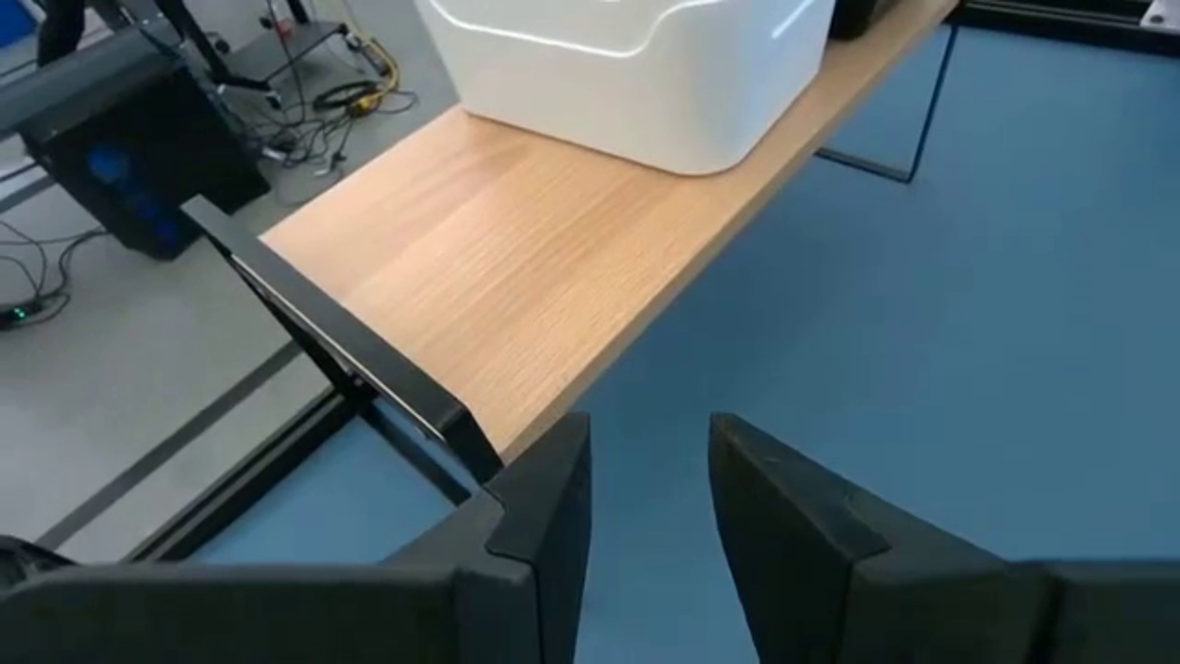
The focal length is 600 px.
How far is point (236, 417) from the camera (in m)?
1.531
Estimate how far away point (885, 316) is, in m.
0.392
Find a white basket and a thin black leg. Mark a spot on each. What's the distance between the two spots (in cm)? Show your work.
White basket: pixel (653, 80), depth ≈ 24.0 cm
Thin black leg: pixel (904, 176), depth ≈ 47.1 cm
Difference across the image ≈ 22.4 cm
Depth difference = 47.1 - 24.0 = 23.1 cm
Distance = √(difference across the image² + depth difference²) = √(22.4² + 23.1²) = 32.2 cm
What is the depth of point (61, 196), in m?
2.420
